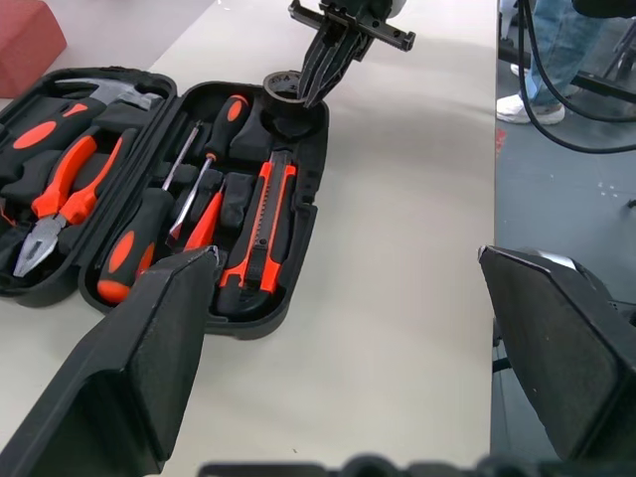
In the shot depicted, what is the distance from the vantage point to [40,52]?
42.7cm

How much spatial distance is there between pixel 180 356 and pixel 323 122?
316mm

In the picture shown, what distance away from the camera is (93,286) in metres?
0.253

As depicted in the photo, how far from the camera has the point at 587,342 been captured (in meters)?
0.064

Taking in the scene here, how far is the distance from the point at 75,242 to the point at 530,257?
27.7 centimetres

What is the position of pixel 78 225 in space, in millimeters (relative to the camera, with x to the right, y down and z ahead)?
(-174, -10, 279)

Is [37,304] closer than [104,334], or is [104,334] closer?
[104,334]

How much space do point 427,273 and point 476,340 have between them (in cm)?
5.9

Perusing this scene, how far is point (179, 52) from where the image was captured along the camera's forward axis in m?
0.472

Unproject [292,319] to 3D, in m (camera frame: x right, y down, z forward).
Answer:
(-0.019, 0.056, 0.274)

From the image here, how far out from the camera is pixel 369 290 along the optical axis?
0.951 ft

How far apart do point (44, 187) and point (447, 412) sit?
1.093ft

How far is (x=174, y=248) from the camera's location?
0.283 m

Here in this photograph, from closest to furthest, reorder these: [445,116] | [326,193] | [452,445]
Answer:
[452,445]
[326,193]
[445,116]

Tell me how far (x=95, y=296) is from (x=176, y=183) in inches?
4.24

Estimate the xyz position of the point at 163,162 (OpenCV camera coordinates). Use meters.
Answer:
(-0.130, -0.064, 0.324)

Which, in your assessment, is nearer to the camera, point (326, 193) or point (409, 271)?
point (409, 271)

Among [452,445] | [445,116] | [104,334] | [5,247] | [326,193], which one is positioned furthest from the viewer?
[445,116]

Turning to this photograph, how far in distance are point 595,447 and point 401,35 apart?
319mm

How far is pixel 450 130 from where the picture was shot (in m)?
0.404

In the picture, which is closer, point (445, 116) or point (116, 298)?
point (116, 298)

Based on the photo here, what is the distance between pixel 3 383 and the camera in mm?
234

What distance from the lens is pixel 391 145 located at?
15.17 inches
